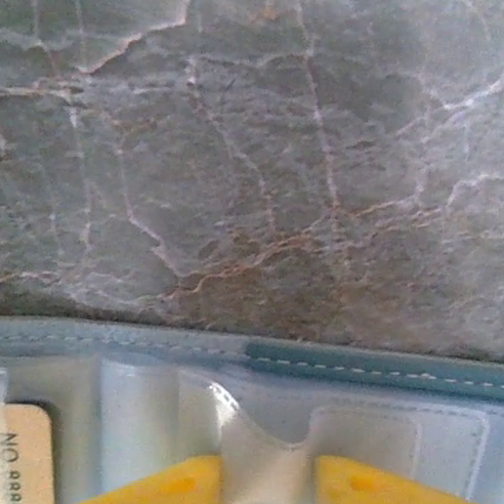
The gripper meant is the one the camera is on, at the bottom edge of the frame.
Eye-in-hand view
What's the along-axis gap between the gripper tips and the card holder seen at (405, 366)?
-> 6 mm.
sideways + vertical offset from gripper axis to the card holder seen at (405, 366)
[A] 22 mm right, then 20 mm up
[B] 22 mm left, then 20 mm up
-> A
